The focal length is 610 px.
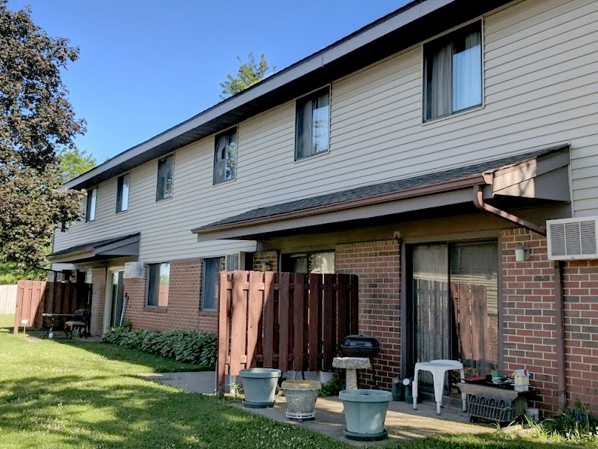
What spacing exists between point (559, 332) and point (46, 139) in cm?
1687

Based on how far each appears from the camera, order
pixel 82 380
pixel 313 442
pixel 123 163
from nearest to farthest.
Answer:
pixel 313 442
pixel 82 380
pixel 123 163

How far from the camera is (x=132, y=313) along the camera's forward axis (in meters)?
17.7

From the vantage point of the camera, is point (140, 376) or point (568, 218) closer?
point (568, 218)

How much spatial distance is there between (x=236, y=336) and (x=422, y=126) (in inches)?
159

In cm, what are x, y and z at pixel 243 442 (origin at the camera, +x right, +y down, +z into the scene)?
(-54, 214, 603)

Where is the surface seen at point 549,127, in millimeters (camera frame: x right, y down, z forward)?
(2969, -1154, 7183)

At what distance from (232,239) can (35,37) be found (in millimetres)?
10814

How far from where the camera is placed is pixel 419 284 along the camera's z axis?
346 inches

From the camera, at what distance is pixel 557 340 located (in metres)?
6.77

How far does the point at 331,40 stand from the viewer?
34.9 ft

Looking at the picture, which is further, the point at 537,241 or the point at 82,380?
the point at 82,380

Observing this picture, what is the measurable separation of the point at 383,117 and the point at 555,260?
3.89 m

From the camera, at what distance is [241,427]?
21.7ft

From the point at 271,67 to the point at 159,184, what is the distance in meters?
26.6

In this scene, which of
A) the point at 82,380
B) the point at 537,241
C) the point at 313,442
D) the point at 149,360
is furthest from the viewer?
the point at 149,360

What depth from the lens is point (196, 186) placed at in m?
15.3

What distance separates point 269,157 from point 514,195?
22.6 feet

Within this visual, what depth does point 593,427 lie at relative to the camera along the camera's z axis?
6150 millimetres

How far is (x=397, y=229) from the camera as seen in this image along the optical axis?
9.08m

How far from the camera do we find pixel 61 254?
2050 cm

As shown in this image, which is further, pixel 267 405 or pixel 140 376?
pixel 140 376

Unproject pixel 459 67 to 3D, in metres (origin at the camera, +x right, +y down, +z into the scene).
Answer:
(2.26, -2.20, 8.56)
